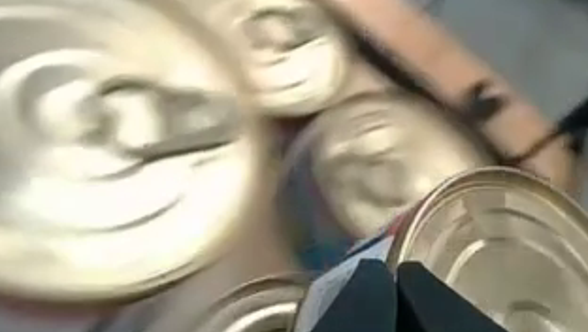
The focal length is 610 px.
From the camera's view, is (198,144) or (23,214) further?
(198,144)

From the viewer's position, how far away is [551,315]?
0.434ft

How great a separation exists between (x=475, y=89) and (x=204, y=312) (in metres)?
0.32

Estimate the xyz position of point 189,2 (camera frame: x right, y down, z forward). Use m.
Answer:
(-0.039, -0.060, 0.233)

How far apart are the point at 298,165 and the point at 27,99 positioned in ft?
0.41

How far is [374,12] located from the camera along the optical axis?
0.47 metres

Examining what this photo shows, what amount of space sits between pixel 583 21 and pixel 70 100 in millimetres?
3510

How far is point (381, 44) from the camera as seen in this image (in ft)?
1.35

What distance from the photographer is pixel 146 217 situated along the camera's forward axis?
0.400 ft

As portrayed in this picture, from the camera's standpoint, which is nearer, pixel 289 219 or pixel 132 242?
pixel 132 242

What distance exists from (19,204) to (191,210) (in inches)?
1.28

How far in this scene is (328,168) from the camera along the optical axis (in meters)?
0.22

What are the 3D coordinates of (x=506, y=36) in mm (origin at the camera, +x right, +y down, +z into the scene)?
(932, -565, 2650)

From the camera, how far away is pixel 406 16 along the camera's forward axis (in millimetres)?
490

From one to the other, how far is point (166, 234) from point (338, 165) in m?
0.11

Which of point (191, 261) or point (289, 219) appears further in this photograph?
point (289, 219)

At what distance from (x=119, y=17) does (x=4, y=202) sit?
57 mm

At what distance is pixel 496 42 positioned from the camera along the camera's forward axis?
8.453 ft

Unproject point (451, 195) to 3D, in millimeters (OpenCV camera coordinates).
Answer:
(33, 6, 127)

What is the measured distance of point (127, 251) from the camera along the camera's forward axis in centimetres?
11.6

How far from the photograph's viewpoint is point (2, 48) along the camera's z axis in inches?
5.04

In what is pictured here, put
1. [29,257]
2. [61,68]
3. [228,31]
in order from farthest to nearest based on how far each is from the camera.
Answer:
[228,31] > [61,68] > [29,257]

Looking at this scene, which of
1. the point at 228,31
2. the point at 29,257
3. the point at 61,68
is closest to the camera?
the point at 29,257
